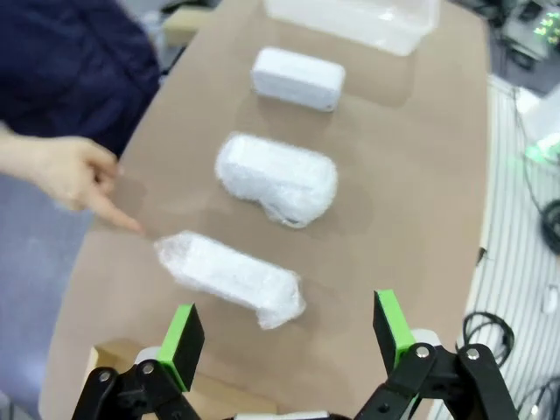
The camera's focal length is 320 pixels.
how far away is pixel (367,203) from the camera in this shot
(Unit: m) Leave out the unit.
0.46
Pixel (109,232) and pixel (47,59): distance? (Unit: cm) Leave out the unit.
30
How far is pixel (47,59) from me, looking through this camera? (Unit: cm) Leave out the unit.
35
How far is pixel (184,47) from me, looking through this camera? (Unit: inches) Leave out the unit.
59
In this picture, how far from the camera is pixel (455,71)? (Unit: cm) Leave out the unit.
54
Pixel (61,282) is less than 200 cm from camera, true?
Yes
